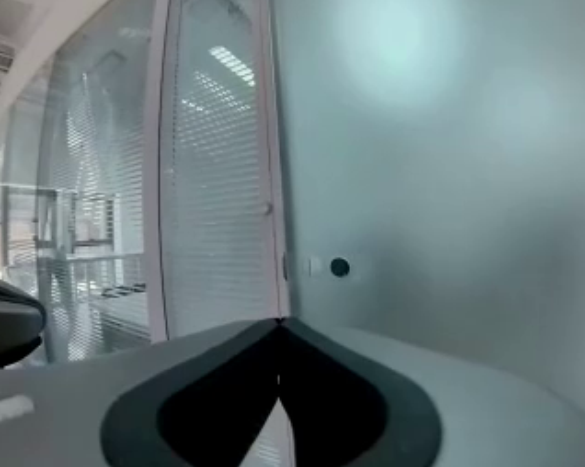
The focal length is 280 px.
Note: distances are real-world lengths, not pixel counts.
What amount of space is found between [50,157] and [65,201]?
334mm

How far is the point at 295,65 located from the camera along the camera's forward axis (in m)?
0.600

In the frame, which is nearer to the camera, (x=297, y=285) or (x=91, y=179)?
(x=297, y=285)

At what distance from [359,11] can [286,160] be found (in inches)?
16.24

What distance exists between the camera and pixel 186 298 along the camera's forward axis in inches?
30.39

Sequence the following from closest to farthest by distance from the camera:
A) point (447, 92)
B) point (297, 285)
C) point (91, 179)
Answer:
point (447, 92), point (297, 285), point (91, 179)

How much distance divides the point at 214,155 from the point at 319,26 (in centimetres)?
43.5

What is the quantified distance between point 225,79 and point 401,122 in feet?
1.575

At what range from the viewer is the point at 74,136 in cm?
100.2

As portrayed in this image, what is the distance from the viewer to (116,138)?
2.814ft

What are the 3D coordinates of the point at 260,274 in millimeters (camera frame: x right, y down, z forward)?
(-77, 100, 666)

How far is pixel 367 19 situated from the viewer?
0.518 metres

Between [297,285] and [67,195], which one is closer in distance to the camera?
[297,285]

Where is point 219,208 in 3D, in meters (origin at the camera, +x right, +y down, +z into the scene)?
(-0.189, -0.062, 0.702)

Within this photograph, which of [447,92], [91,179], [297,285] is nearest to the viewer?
[447,92]

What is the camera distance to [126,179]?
2.759ft

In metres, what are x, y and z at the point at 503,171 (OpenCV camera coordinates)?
(0.406, -0.104, 0.448)

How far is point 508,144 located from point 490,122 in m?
0.056

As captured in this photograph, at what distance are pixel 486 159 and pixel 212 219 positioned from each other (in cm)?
65.0

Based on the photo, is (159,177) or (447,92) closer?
(447,92)

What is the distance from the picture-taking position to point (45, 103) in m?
1.180

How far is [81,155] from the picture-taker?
0.972 m

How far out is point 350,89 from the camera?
55.4 centimetres
